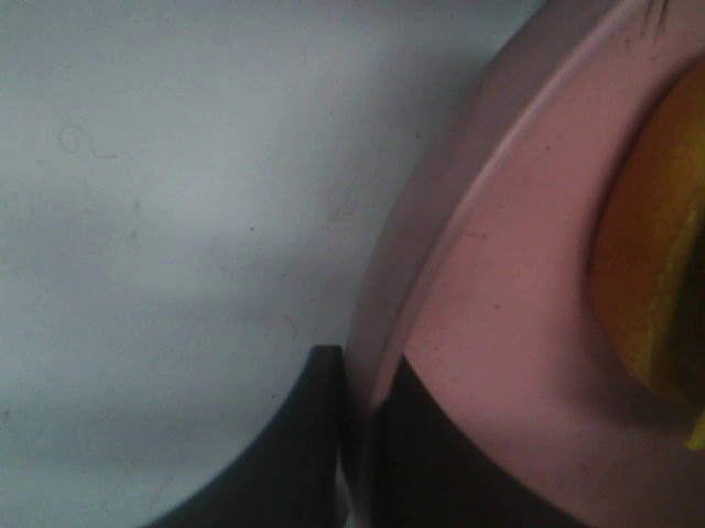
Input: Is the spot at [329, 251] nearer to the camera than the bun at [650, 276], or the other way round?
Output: bun at [650, 276]
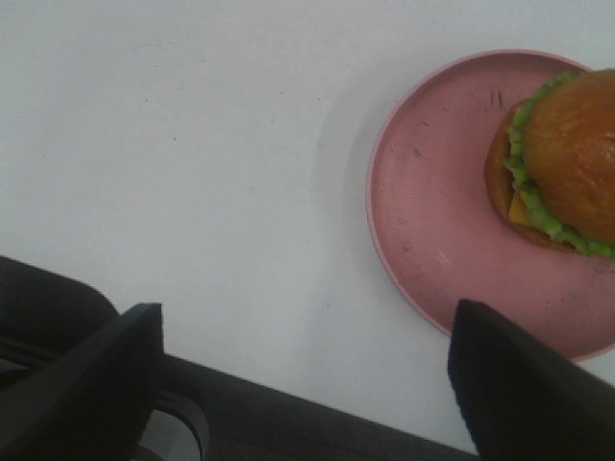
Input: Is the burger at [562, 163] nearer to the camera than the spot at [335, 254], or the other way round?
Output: burger at [562, 163]
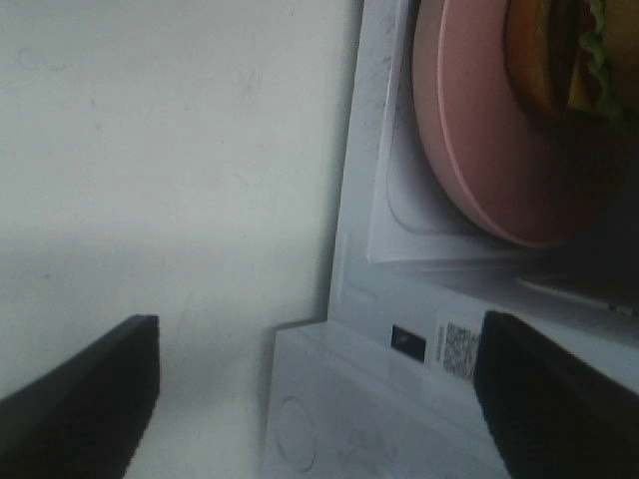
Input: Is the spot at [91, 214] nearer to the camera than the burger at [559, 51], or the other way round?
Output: spot at [91, 214]
